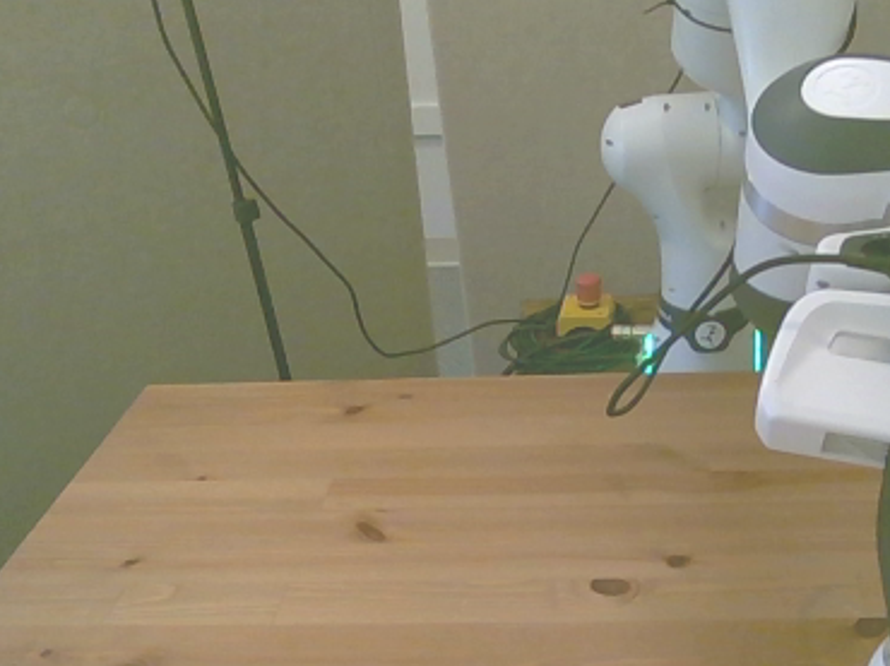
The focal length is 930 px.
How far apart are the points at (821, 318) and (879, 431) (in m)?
0.064
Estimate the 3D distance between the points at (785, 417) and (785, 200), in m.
0.130
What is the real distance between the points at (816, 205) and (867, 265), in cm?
5.4
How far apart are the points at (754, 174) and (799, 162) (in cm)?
3.3
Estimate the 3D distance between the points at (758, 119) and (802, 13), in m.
0.177
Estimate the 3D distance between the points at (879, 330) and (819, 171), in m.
0.089
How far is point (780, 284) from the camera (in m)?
0.550
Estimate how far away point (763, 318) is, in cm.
58.3
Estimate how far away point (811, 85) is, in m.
0.483
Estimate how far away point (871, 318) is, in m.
0.449
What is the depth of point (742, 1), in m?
0.626
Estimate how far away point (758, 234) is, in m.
0.531
